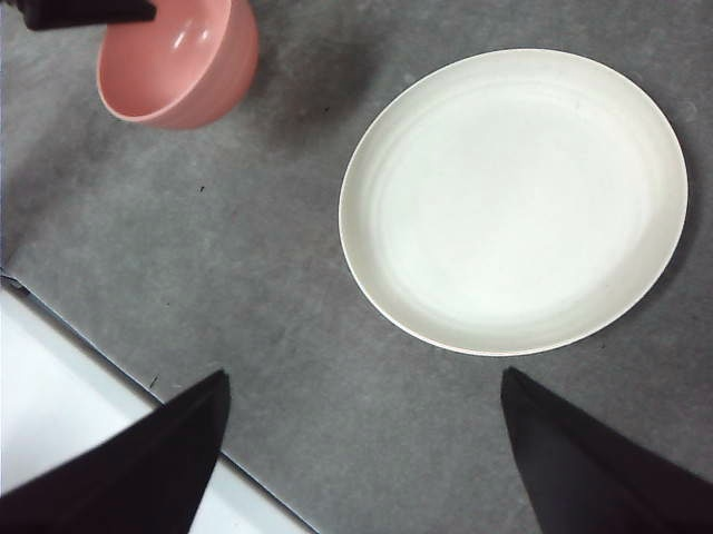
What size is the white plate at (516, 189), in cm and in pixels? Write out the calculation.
Physical span ≈ 20.2 cm
Edge pixels: (340, 203), (685, 203)
Span in the image = 685 - 340 = 345 px
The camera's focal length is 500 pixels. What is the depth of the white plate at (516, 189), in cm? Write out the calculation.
Depth = focal length × physical span / span in the image = 500 × 20.2 / 345 = 29.3 cm
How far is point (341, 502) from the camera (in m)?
0.300
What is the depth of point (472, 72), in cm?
34.4
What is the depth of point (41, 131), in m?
0.518
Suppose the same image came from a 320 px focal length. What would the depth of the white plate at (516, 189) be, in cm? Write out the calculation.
Depth = focal length × physical span / span in the image = 320 × 20.2 / 345 = 18.7 cm
